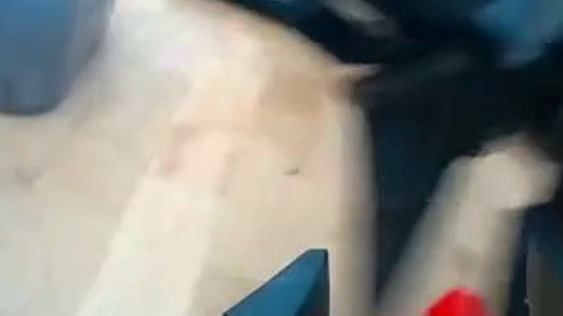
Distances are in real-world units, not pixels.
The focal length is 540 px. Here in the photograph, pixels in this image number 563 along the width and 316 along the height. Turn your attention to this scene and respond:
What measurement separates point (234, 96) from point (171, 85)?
4.4cm

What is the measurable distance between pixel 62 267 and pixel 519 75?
21.4 centimetres

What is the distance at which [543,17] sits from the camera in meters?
0.160

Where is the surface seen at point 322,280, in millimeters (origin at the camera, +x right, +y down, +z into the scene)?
(7, 21, 93)

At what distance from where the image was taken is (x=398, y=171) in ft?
0.508

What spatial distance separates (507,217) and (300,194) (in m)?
0.177

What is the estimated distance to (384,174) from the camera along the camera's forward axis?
0.155m

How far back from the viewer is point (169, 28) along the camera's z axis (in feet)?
1.415

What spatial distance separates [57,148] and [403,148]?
219mm

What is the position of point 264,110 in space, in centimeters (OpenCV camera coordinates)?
(-1.1, -3.5, 39.9)

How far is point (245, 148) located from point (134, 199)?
87 mm

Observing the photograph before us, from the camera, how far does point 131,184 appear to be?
30.8cm

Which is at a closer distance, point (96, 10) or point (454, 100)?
point (454, 100)

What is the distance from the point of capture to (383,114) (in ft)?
0.530

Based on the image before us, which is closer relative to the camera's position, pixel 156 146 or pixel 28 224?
pixel 28 224

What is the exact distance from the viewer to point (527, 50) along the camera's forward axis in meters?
0.157

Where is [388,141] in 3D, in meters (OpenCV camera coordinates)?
(0.032, -0.005, 0.158)

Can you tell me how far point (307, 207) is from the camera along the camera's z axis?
1.113ft

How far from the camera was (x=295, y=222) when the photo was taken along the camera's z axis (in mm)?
326

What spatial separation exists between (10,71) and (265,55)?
202mm

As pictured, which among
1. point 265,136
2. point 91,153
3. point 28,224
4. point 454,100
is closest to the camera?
point 454,100

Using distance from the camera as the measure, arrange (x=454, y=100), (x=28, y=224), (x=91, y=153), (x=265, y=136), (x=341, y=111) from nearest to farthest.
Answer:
1. (x=454, y=100)
2. (x=28, y=224)
3. (x=91, y=153)
4. (x=265, y=136)
5. (x=341, y=111)

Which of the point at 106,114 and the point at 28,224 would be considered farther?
the point at 106,114
